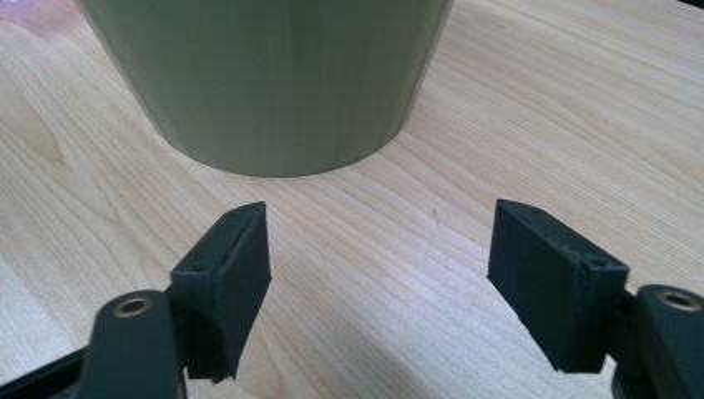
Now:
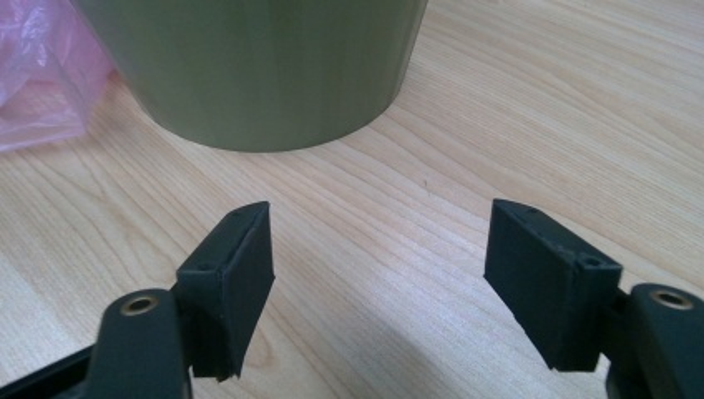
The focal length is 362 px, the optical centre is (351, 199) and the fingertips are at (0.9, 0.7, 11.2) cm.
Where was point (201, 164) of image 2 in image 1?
[214, 188]
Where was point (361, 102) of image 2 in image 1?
[373, 123]
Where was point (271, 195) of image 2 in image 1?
[283, 221]
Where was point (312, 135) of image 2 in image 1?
[324, 158]
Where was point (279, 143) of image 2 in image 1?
[291, 167]
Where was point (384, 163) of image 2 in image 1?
[394, 191]
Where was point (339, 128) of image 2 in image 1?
[351, 153]
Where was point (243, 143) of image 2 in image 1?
[254, 165]
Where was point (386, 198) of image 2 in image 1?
[395, 228]
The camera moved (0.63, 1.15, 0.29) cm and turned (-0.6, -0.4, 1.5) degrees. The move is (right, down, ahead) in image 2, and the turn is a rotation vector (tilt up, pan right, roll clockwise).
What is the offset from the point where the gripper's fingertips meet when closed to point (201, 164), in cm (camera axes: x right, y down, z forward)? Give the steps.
In image 1: (214, 188)
Lens distortion: small
Without the rotation = (214, 188) rotated by (0.6, 0.4, -1.5) degrees = (217, 188)
Shift in y = 188 - 164 = 24 px
Pixels from centre = 188 - 199 = -11 px
Depth = (focal length * move down - pixels from centre * move ahead) / shift = (362 * 1.15 - (-11) * 0.29) / 24 = (416.3 - (-3.19)) / 24 = 419.49 / 24 = 17.5 cm
Right of the camera = (x - centre x) * depth / focal length = (201 - 351) * 17.5 / 362 = -7.3 cm
Down from the camera = (y - centre y) * depth / focal length = (164 - 199) * 17.5 / 362 = -1.7 cm
From the fingertips = (right, down, depth) - fingertips = (-7.3, -1.7, 17.5) - (0.9, 0.7, 11.2) = (-8.2, -2.4, 6.3) cm
Between the fingers? no
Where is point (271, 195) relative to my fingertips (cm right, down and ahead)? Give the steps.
In image 1: (283, 221)
Lens distortion: small
Without the rotation = (283, 221) rotated by (0.6, 0.4, -1.5) degrees = (286, 219)
Shift in y = 219 - 195 = 24 px
Pixels from centre = 219 - 199 = 20 px
Depth = (focal length * move down - pixels from centre * move ahead) / shift = (362 * 1.15 - 20 * 0.29) / 24 = (416.3 - 5.8) / 24 = 410.5 / 24 = 17.1 cm
Right of the camera = (x - centre x) * depth / focal length = (271 - 351) * 17.1 / 362 = -3.8 cm
Down from the camera = (y - centre y) * depth / focal length = (195 - 199) * 17.1 / 362 = -0.2 cm
From the fingertips = (right, down, depth) - fingertips = (-3.8, -0.2, 17.1) - (0.9, 0.7, 11.2) = (-4.7, -0.9, 5.9) cm
Between the fingers? no
